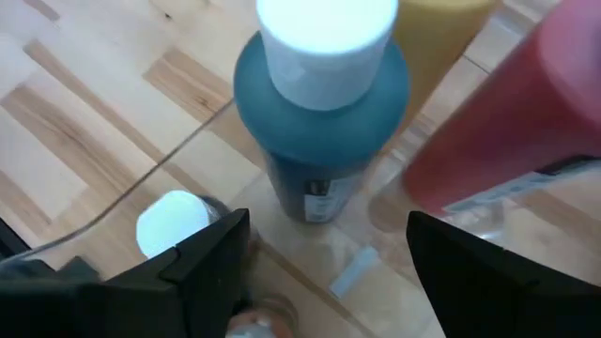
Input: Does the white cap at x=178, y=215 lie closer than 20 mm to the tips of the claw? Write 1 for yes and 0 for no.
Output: 0
